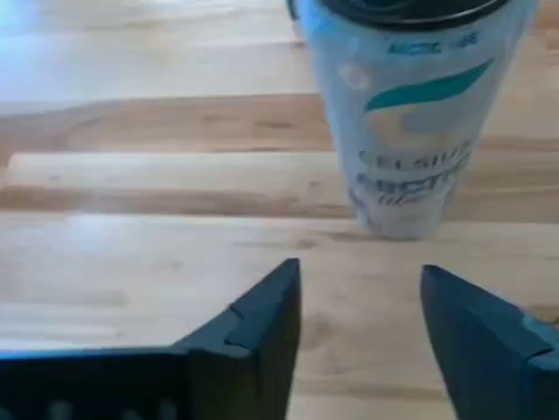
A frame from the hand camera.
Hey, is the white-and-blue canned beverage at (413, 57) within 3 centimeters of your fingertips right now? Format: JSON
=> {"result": false}
